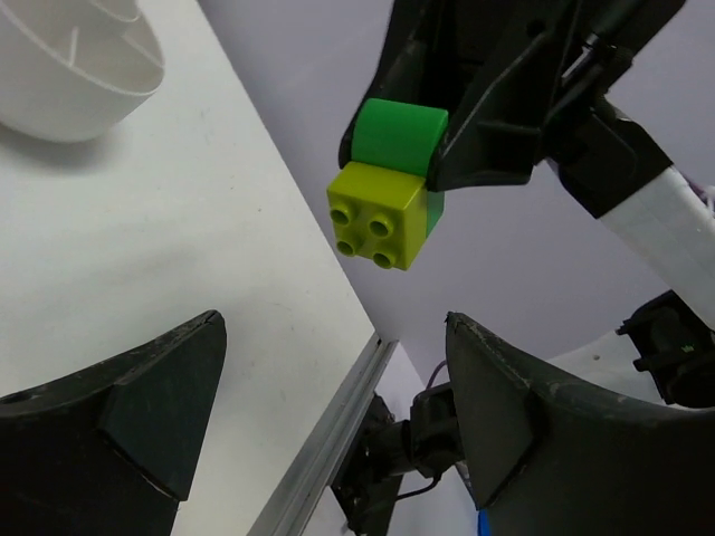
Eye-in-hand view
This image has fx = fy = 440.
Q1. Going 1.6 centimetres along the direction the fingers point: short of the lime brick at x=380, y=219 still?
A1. yes

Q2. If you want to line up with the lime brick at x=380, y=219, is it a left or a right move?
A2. right

